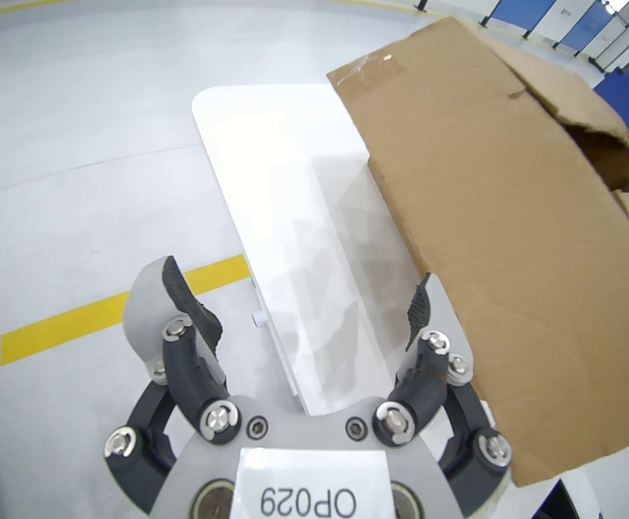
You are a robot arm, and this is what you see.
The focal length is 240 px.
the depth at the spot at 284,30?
164.2 centimetres
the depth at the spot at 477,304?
13.5 centimetres
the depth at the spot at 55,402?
59.9 centimetres
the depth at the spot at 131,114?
100.9 centimetres
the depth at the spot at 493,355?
12.8 centimetres
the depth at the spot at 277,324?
20.4 centimetres
